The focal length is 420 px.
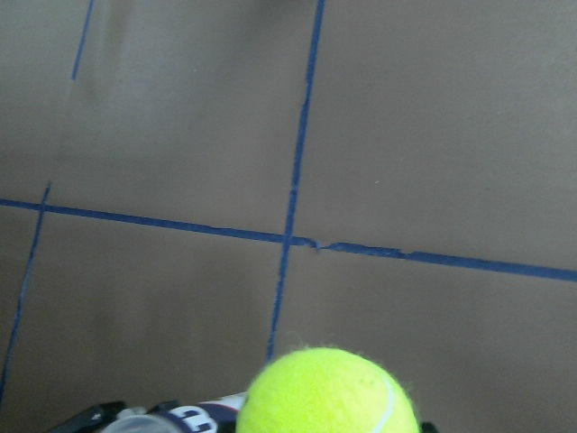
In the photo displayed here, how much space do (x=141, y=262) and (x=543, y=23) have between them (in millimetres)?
531

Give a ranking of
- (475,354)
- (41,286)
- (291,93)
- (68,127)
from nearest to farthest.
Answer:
1. (475,354)
2. (291,93)
3. (41,286)
4. (68,127)

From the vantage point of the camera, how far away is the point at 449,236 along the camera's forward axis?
414 mm

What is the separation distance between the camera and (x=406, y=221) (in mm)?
432

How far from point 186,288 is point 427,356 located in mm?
286

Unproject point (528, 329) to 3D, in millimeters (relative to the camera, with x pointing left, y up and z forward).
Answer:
(-215, -103, 375)

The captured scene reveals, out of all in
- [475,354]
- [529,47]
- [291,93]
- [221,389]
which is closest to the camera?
[475,354]

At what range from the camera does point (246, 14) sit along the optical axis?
55.6cm

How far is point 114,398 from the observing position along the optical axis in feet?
1.705

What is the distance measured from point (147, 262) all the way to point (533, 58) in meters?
0.496

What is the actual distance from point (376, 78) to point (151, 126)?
0.312 meters

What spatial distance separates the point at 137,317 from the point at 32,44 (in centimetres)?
52.4

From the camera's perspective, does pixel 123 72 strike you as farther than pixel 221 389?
Yes

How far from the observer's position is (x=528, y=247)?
15.22 inches

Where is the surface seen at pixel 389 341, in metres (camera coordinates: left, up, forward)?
(-0.100, -0.126, 0.416)

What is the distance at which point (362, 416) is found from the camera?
0.148 meters

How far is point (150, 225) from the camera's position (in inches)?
21.63

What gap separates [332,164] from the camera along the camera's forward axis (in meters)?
0.473

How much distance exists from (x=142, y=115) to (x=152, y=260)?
8.22 inches

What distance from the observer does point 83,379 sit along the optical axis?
0.543 meters

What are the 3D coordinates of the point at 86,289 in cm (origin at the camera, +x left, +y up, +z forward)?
(27.8, -10.1, 56.9)

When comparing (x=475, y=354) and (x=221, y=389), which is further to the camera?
(x=221, y=389)

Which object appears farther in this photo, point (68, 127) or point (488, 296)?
point (68, 127)
